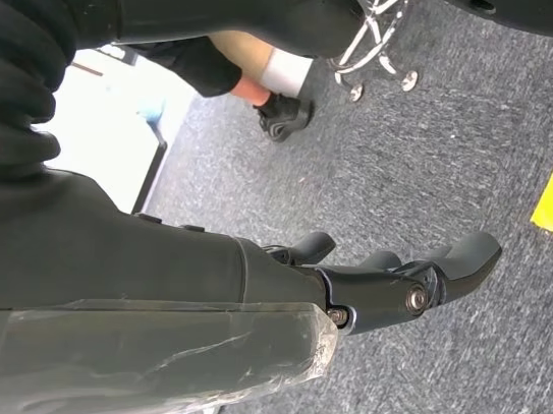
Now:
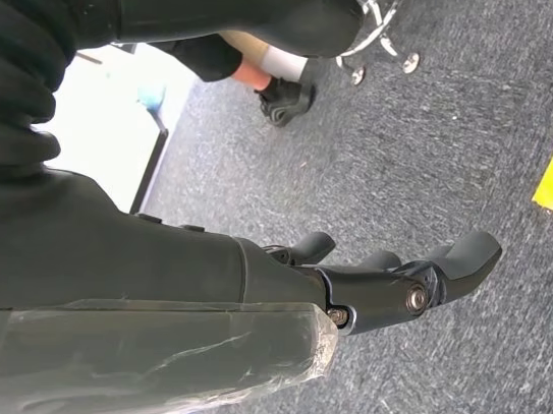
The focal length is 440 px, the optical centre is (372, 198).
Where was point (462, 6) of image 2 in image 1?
[461, 25]
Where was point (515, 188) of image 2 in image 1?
[513, 208]
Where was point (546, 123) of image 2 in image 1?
[544, 143]
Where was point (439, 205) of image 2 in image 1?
[437, 224]
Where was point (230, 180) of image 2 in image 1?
[228, 194]
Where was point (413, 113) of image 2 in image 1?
[411, 131]
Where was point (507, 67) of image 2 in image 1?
[505, 87]
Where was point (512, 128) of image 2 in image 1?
[510, 148]
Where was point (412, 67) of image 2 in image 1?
[411, 85]
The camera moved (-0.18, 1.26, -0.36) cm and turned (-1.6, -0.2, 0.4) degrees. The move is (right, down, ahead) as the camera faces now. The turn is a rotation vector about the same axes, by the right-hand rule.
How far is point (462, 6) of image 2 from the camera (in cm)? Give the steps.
In image 1: (461, 25)
Lens distortion: small
Corrected for the turn = (461, 25) rotated by (1.6, 0.2, -0.4) degrees = (462, 10)
Disparity in y = 10 − 6 = 4 px, too small to triangulate
Depth by eye ≈ 105.6 cm
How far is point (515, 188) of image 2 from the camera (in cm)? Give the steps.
In image 1: (513, 208)
Lens distortion: small
Corrected for the turn = (513, 208) rotated by (1.6, 0.2, -0.4) degrees = (515, 195)
Disparity in y = 195 − 188 = 7 px, too small to triangulate
Depth by eye ≈ 80.1 cm
